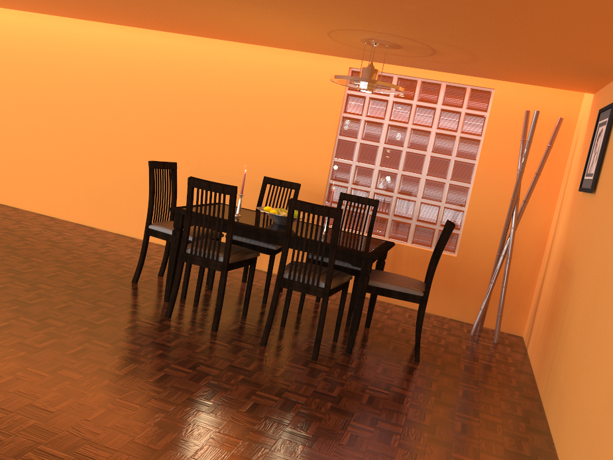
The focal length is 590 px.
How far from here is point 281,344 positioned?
10.5 feet

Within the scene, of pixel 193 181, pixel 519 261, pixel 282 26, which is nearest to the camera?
pixel 193 181

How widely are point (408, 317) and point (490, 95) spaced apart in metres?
1.70

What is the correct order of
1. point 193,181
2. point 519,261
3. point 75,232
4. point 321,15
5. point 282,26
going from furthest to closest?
1. point 75,232
2. point 519,261
3. point 282,26
4. point 193,181
5. point 321,15

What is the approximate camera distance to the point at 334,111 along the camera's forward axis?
15.0 ft

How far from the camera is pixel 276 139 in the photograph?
15.5 feet

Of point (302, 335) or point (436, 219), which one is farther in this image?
point (436, 219)

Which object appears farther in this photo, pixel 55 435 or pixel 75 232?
pixel 75 232

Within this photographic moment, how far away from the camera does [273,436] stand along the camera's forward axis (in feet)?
7.20

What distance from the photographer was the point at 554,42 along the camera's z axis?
2.58 meters

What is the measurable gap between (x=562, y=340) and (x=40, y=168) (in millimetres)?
4575

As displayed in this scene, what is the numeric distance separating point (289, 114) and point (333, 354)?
2187mm

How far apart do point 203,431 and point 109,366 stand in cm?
63

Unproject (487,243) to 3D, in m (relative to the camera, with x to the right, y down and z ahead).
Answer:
(1.33, 0.10, 4.34)

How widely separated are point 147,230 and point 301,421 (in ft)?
6.17

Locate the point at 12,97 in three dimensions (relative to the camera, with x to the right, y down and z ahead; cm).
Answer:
(-271, -122, 538)

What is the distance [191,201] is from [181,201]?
189 cm

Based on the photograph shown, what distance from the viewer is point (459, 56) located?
3269 mm

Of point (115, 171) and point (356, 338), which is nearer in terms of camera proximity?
point (356, 338)

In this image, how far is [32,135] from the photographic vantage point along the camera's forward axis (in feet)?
17.6

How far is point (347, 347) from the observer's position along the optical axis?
3.24 metres

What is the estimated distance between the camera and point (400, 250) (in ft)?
14.8

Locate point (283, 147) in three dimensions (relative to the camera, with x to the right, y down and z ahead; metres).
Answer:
(-0.18, -0.66, 4.70)
